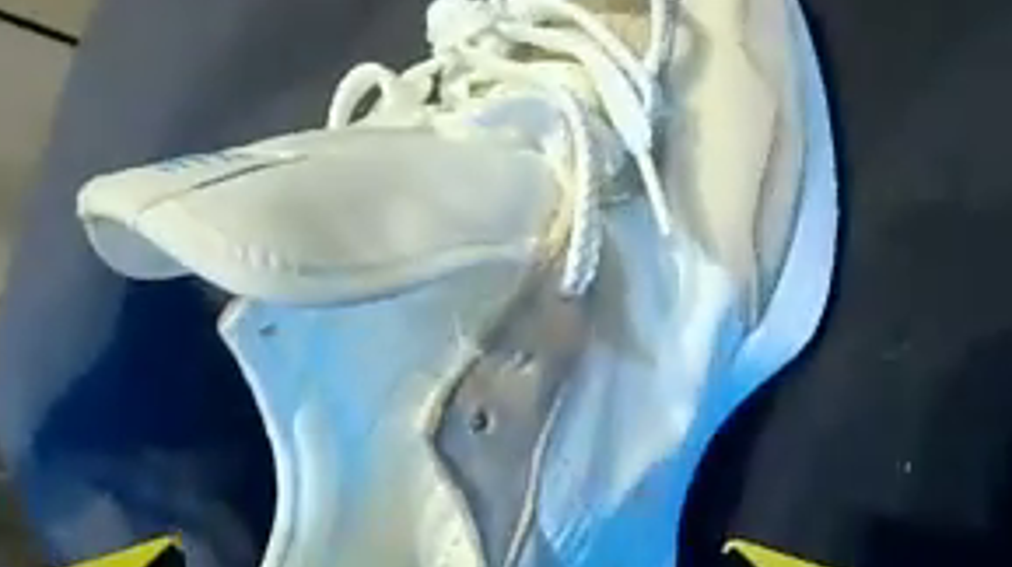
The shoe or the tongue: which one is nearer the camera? the tongue
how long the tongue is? 9.2 cm
